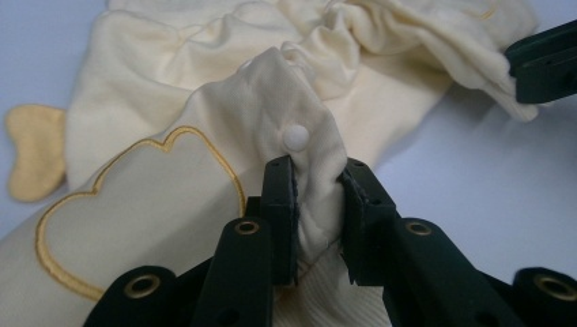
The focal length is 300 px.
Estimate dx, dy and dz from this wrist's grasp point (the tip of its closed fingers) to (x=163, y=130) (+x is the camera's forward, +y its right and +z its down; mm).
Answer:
(9, -61, -21)

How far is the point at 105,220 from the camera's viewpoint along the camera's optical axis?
9.6 cm

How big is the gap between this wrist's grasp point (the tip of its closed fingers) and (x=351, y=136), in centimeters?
4.6

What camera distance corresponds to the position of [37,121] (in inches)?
5.29

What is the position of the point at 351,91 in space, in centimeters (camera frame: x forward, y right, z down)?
(16.4, 3.5, -4.0)

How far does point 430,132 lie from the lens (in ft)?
0.63

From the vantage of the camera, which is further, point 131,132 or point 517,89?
point 517,89

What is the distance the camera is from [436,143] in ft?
0.62

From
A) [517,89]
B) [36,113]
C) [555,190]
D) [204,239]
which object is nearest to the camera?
[204,239]

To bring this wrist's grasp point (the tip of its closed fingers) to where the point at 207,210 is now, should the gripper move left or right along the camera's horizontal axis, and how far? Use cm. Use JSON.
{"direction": "left", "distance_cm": 3.9}

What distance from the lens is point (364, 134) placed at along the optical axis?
150 millimetres

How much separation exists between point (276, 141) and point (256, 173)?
0.061 feet

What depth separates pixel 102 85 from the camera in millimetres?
127

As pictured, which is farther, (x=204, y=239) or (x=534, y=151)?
(x=534, y=151)

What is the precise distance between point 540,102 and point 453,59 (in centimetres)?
5.1

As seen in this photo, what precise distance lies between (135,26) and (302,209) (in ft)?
0.42

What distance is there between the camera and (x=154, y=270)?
61mm

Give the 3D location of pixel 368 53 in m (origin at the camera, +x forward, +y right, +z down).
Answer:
(0.175, 0.047, -0.065)

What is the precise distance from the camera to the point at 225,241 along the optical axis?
0.213 feet

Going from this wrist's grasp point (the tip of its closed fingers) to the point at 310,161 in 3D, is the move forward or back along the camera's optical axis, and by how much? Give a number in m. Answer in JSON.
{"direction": "back", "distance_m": 0.018}

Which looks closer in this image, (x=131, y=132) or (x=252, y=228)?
(x=252, y=228)

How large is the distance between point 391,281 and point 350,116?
0.10 meters

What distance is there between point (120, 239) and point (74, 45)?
0.14 metres

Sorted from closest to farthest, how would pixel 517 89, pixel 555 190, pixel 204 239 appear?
pixel 204 239 → pixel 517 89 → pixel 555 190

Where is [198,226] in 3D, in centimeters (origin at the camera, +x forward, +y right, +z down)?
(10.3, -3.2, 2.2)

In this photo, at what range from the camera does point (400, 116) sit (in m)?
0.16

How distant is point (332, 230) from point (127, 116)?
0.10m
